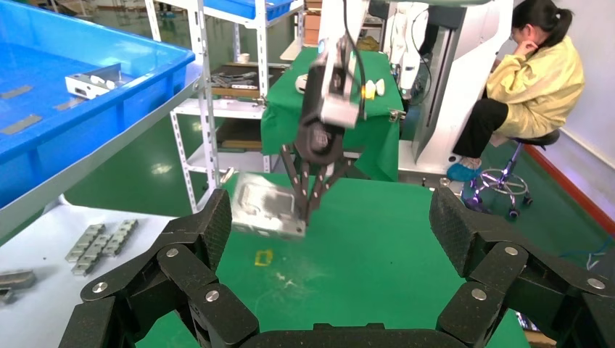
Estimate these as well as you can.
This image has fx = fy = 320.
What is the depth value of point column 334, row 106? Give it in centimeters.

36.0 centimeters

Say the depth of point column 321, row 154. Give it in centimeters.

39.2 centimeters

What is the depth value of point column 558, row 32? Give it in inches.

60.0 inches

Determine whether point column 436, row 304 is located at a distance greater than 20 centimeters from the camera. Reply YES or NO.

YES

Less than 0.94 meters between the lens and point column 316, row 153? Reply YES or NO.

YES

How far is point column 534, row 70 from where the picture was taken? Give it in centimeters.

151.9 centimeters

